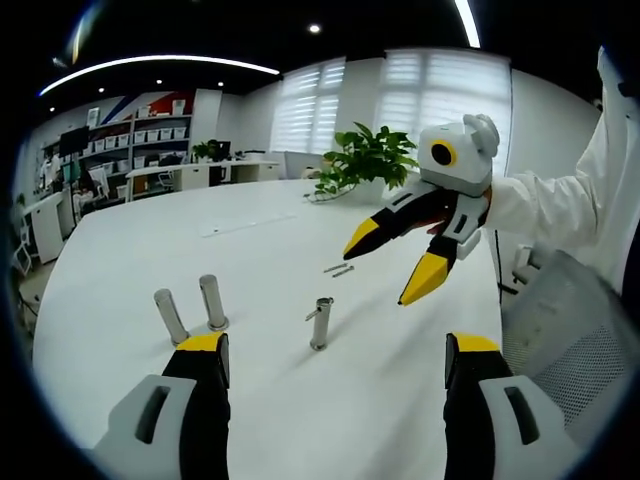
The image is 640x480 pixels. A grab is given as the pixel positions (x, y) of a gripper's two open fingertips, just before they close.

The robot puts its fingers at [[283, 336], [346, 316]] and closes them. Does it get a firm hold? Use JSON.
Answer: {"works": true}

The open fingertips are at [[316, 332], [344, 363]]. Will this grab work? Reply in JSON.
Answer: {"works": false, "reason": "finger_hits_object"}

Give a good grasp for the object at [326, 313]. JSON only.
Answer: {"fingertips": [[307, 311], [336, 338]]}

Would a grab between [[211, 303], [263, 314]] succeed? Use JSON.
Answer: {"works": false, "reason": "finger_hits_object"}

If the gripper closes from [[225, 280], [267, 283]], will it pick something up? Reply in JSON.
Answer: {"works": false, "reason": "misses"}

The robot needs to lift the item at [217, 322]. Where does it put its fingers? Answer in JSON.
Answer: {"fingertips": [[195, 306], [230, 299]]}

